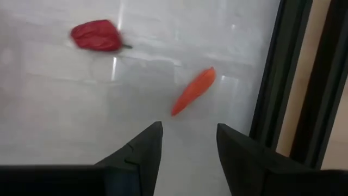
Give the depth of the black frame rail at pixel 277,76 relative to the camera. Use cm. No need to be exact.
17 cm
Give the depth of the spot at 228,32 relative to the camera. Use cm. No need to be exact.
17 cm
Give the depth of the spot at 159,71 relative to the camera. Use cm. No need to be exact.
16 cm
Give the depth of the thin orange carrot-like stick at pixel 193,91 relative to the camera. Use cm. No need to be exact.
16 cm
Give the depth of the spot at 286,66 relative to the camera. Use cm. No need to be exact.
17 cm
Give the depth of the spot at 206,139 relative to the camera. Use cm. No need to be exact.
18 cm
